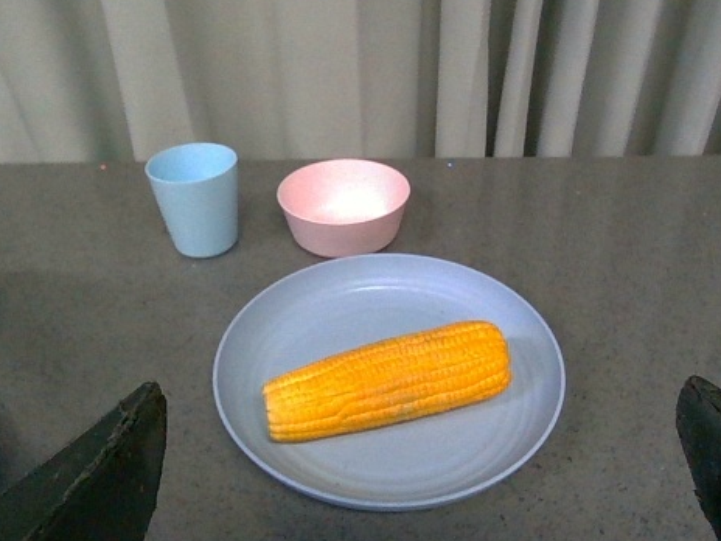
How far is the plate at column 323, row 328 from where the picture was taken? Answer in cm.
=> The plate at column 323, row 328 sits about 46.0 cm away.
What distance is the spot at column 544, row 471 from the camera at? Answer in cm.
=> About 36.2 cm from the camera.
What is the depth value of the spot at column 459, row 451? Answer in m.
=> About 0.369 m.
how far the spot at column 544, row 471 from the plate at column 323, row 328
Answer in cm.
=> About 18.2 cm.
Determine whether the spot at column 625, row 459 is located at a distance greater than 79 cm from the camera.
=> no
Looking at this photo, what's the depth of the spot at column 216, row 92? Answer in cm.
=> 69.3 cm or so.
